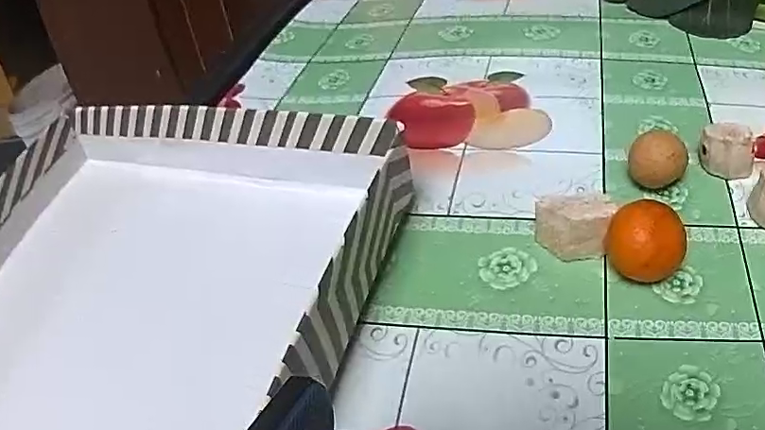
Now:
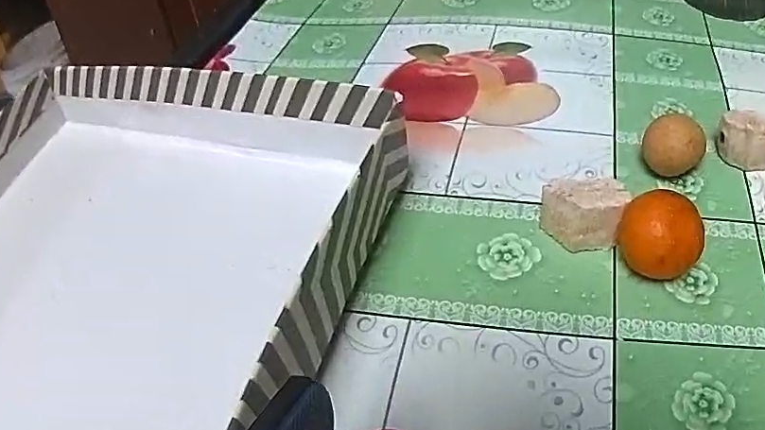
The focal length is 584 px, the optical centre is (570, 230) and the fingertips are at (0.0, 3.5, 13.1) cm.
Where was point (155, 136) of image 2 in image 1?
[173, 170]
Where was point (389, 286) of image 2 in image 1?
[398, 299]
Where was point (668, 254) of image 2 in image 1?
[652, 258]
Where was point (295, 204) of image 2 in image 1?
[307, 227]
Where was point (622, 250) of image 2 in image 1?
[611, 258]
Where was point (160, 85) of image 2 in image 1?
[178, 122]
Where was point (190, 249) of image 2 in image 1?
[213, 271]
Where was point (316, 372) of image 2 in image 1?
[333, 377]
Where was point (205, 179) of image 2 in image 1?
[224, 208]
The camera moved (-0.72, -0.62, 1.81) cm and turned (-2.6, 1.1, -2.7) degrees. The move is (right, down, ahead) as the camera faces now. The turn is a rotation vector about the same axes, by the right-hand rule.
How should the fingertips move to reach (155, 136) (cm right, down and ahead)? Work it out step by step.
Match in image 1: (173, 170)
Lens distortion: too large to triangulate
Depth by eye: about 22.9 cm
Right of the camera: about -20.2 cm
Down from the camera: about -4.6 cm
Offset = (right, down, depth) - fingertips = (-20.2, -4.6, 22.9) - (0.0, 3.5, 13.1) = (-20.2, -8.1, 9.8) cm
Between the fingers? no
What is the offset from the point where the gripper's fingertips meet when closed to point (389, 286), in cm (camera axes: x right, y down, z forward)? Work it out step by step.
Match in image 1: (398, 299)
Lens distortion: small
With the camera's turn undone = (398, 299) rotated by (2.6, -1.1, 2.7) degrees = (384, 264)
Shift in y = 264 - 286 = -22 px
Pixels from centre = 264 - 230 = 34 px
Depth = (focal length * move down - pixels from centre * move ahead) / shift = (584 * (-0.62) - 34 * 1.81) / (-22) = (-362.08 - 61.54) / (-22) = -423.62 / (-22) = 19.3 cm
Right of the camera: about -6.2 cm
Down from the camera: about 1.9 cm
Offset = (right, down, depth) - fingertips = (-6.2, 1.9, 19.3) - (0.0, 3.5, 13.1) = (-6.2, -1.6, 6.2) cm
Between the fingers? no
